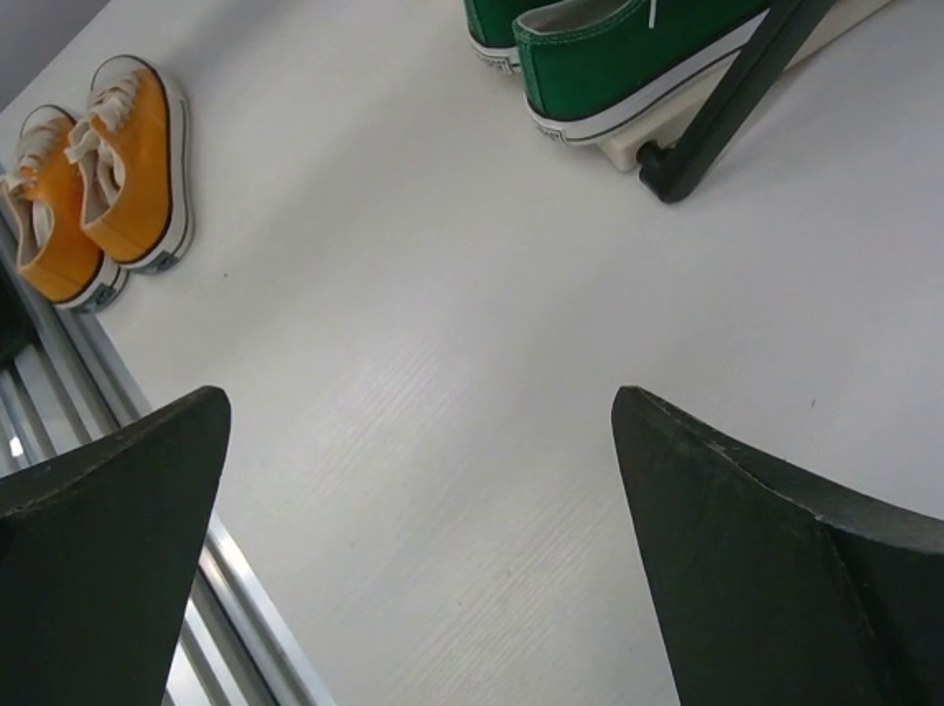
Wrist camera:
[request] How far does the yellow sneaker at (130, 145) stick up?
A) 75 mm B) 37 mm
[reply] A)
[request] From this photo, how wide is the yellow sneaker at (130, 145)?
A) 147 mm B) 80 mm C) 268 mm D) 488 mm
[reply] B)
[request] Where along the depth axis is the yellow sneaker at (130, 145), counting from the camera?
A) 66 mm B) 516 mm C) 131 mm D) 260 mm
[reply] B)
